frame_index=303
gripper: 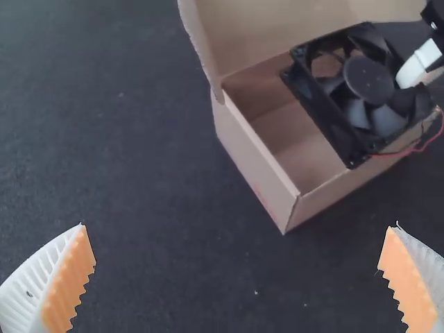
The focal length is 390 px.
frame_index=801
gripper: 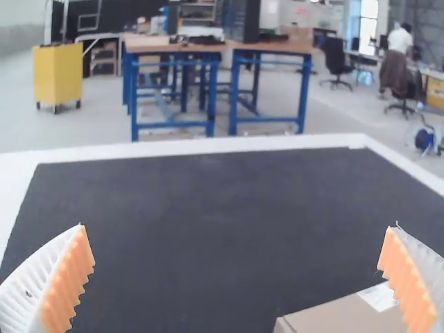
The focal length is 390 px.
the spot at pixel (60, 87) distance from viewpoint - 4272 mm.
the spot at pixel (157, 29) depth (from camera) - 4426 mm.
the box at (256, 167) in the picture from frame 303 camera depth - 318 mm.
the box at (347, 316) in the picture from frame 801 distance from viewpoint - 351 mm.
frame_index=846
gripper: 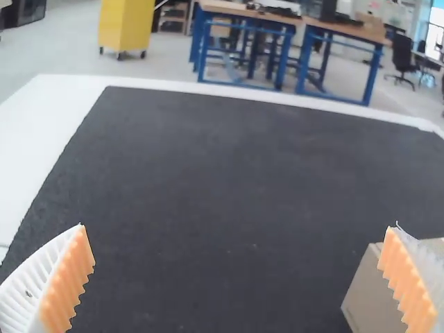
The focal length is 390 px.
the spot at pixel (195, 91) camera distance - 966 mm.
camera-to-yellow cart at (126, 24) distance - 4275 mm.
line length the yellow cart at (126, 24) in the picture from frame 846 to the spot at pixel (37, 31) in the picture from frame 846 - 3019 mm.
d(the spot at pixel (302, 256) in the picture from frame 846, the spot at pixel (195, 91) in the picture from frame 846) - 640 mm.
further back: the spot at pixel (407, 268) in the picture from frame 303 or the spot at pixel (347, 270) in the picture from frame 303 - The spot at pixel (347, 270) in the picture from frame 303.
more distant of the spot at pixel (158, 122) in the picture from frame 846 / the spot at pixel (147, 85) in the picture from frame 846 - The spot at pixel (147, 85) in the picture from frame 846.
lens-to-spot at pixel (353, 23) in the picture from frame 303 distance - 349 mm.
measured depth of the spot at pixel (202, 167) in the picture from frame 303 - 380 mm.
